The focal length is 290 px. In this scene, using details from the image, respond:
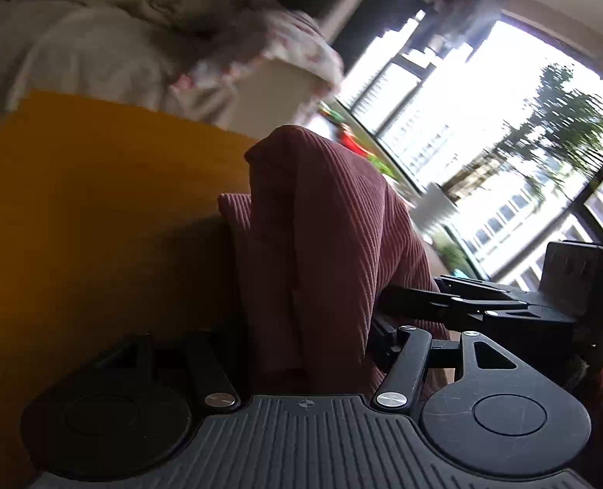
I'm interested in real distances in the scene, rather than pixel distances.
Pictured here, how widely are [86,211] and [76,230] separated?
0.056 feet

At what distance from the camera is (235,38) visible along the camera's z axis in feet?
2.106

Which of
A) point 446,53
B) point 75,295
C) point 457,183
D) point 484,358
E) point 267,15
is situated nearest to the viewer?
point 484,358

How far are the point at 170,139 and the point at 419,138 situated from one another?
281.7 cm

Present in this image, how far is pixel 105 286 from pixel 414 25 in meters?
3.144

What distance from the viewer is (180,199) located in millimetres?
199

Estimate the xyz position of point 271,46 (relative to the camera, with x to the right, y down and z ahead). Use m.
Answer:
(-0.078, -0.505, 0.621)

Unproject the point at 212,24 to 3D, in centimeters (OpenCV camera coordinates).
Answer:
(-36.9, -90.7, 91.5)

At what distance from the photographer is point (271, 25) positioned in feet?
2.007

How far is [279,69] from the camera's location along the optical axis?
716 millimetres

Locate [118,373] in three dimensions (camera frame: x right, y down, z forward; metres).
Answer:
(-0.052, 0.037, 0.065)

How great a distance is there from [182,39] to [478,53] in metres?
2.211

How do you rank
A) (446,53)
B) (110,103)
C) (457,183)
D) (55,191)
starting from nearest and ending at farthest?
(55,191) < (110,103) < (457,183) < (446,53)

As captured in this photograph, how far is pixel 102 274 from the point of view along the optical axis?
0.415 feet

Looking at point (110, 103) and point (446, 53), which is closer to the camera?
point (110, 103)

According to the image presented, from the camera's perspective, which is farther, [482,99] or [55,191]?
[482,99]

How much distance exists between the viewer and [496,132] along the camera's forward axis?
1744 millimetres

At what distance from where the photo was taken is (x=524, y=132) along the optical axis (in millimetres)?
1494

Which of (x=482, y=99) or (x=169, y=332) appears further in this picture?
(x=482, y=99)

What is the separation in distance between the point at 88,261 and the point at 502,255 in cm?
231.1

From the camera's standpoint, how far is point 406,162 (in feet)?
8.854

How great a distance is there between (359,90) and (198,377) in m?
3.871

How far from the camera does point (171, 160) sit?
0.731ft
